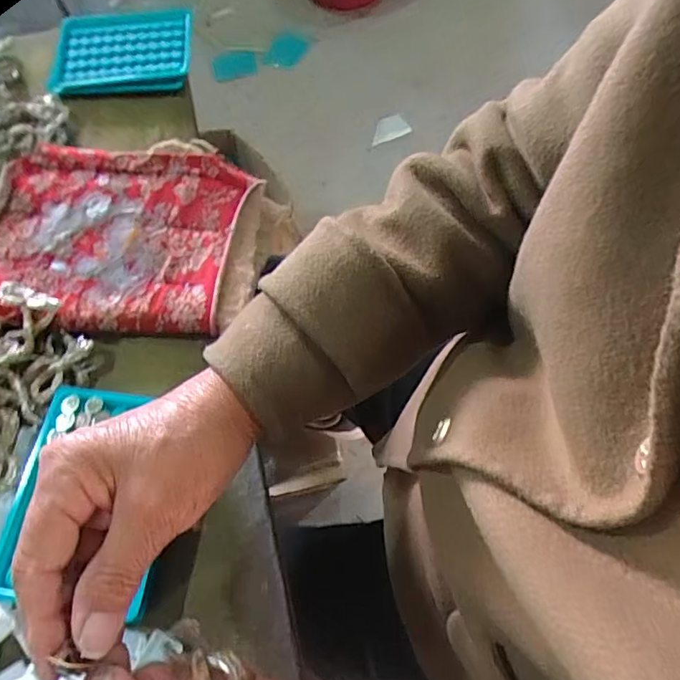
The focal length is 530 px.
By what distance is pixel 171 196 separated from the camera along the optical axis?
43.2cm

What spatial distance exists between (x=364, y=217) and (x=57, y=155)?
29.8 cm

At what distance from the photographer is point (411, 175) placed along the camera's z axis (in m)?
0.298

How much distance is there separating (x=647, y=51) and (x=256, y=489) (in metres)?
0.305

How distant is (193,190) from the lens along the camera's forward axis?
43.3 cm

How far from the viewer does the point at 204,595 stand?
322mm

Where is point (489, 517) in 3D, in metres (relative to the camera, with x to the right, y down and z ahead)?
(0.058, 0.070, 0.207)

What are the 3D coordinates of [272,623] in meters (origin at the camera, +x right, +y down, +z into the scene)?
(-0.041, 0.171, 0.318)

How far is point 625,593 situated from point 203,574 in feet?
0.807

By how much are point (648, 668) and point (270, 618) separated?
228 millimetres

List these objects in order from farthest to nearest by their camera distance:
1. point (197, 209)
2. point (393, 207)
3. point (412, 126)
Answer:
point (412, 126) → point (197, 209) → point (393, 207)

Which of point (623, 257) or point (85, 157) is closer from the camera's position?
point (623, 257)

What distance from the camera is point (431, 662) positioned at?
411mm

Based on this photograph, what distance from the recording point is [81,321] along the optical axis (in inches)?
15.30

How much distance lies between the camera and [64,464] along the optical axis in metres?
0.214

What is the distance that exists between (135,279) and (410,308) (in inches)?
9.32

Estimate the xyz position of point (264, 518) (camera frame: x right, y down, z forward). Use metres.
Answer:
(-0.049, 0.116, 0.343)

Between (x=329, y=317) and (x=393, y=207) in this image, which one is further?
(x=393, y=207)

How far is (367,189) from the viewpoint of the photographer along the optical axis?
1473 millimetres

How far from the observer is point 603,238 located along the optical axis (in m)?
0.186

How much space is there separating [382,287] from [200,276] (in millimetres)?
189

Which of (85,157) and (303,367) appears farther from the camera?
(85,157)

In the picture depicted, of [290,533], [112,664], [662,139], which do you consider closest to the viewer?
[662,139]
